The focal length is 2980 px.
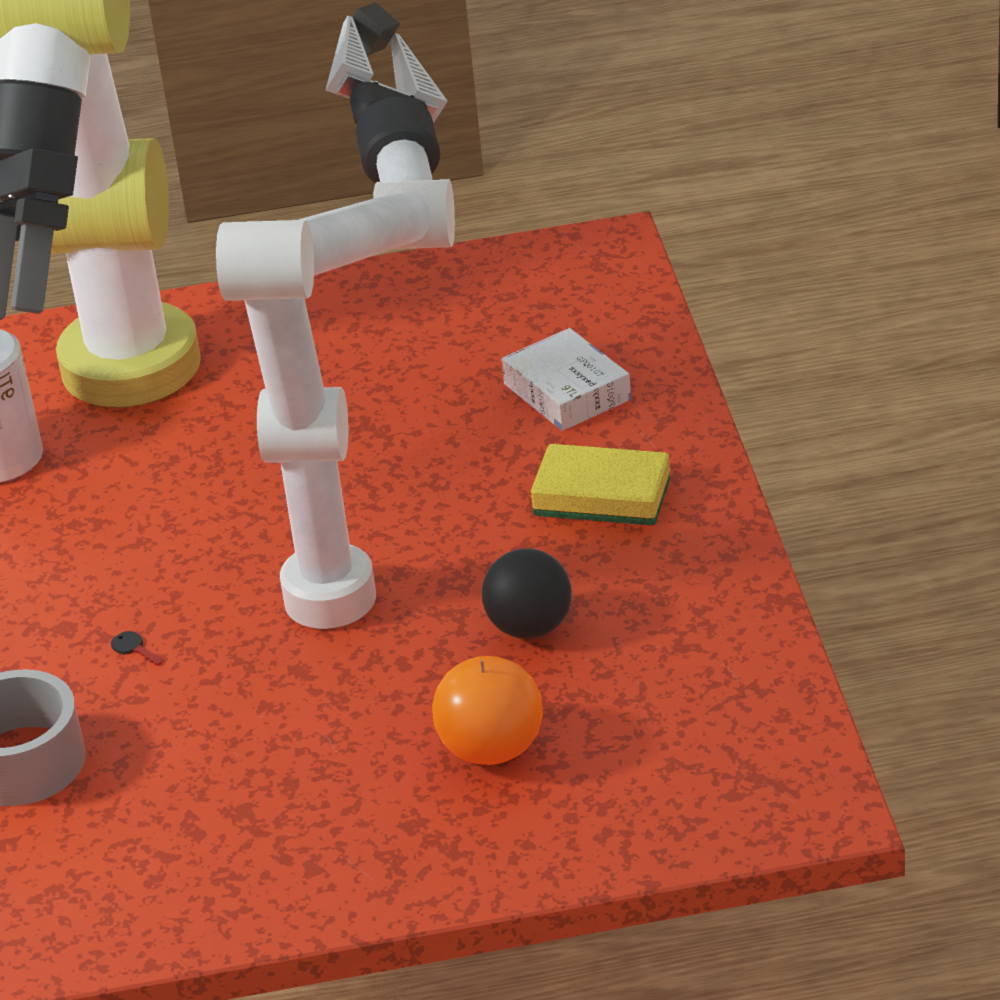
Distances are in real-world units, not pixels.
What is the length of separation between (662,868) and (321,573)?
376 mm

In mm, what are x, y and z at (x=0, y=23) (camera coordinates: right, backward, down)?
(-355, -2117, -339)

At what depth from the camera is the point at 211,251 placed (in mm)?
3825

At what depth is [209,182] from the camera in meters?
3.85

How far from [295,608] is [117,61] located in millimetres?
2181

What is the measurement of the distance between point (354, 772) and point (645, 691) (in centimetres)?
21.9

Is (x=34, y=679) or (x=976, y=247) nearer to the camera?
(x=34, y=679)

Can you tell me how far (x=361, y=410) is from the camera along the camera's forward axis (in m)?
2.45

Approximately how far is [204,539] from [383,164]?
33.2 centimetres

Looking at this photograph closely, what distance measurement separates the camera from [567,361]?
2437 mm

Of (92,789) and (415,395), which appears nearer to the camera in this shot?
(92,789)

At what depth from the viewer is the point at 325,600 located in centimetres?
221.1

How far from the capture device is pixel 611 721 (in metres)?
2.12

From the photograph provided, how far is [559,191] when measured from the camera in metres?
3.87

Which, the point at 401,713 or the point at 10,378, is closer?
the point at 401,713

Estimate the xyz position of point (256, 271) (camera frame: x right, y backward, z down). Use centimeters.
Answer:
(-16.4, -200.3, -15.4)

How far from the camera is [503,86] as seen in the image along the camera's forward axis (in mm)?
4100
